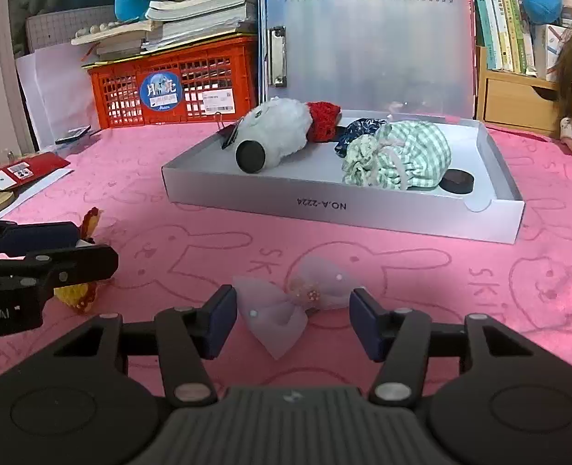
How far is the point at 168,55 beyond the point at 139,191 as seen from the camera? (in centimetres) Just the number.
18.6

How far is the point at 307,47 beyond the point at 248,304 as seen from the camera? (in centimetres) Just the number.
29.4

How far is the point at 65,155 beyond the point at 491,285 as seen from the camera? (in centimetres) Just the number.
31.6

